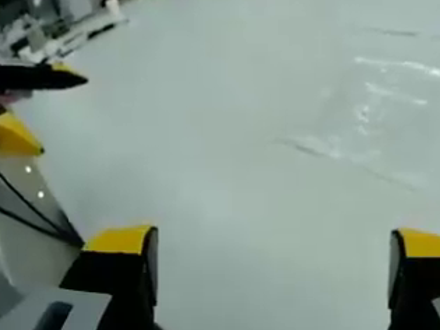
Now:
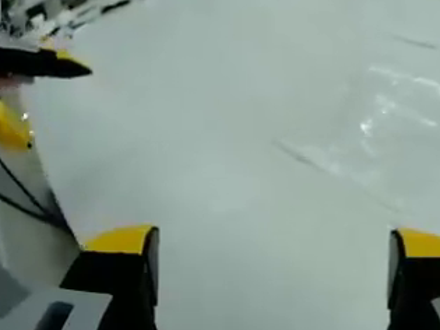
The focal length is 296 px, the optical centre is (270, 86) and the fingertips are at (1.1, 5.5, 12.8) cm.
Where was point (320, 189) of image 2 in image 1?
[322, 174]
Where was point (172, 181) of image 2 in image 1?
[176, 181]
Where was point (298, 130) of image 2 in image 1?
[294, 124]
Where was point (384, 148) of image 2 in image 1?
[380, 130]
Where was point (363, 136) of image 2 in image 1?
[359, 121]
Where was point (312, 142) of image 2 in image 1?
[308, 133]
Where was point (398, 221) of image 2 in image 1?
[401, 194]
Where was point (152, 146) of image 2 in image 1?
[154, 152]
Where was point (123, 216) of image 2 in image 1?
[126, 219]
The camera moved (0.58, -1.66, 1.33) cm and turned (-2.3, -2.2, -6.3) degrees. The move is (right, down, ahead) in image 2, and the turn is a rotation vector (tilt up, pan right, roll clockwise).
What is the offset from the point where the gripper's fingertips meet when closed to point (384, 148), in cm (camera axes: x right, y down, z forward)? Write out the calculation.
Match in image 1: (380, 130)
Lens distortion: too large to triangulate
Depth ≈ 29.8 cm
Right of the camera ≈ 12.3 cm
Down from the camera ≈ 6.7 cm
Offset = (right, down, depth) - fingertips = (12.3, 6.7, 29.8) - (1.1, 5.5, 12.8) = (11.2, 1.2, 17.0) cm
If I closed now, would that point be between the fingertips? no
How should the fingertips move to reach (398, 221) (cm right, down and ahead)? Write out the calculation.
Match in image 1: (401, 194)
Lens distortion: too large to triangulate
Depth ≈ 22.1 cm
Right of the camera ≈ 11.1 cm
Down from the camera ≈ 11.7 cm
Offset = (right, down, depth) - fingertips = (11.1, 11.7, 22.1) - (1.1, 5.5, 12.8) = (10.0, 6.2, 9.3) cm
If I closed now, would that point be between the fingertips? no
